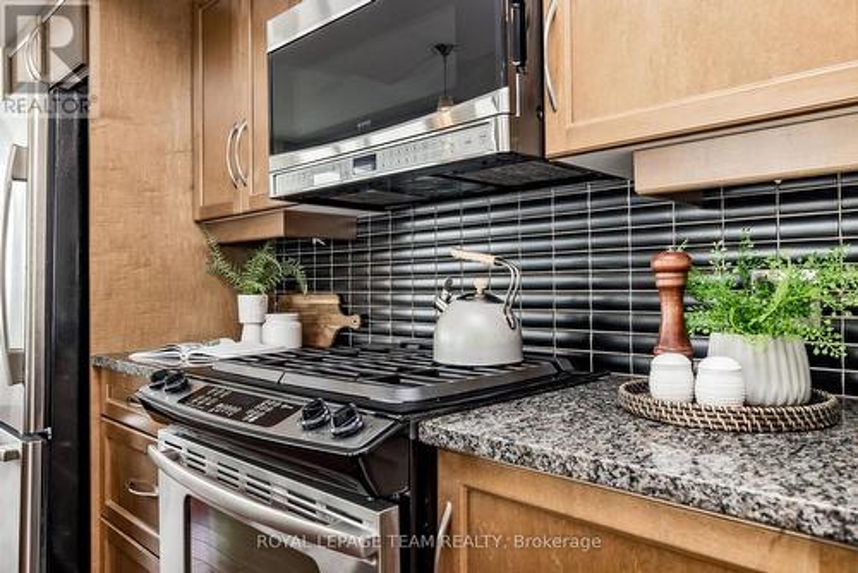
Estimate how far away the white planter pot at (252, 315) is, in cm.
203.7
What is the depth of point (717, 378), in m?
0.858
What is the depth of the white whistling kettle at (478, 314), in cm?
128.0
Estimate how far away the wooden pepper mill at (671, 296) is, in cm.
103.3
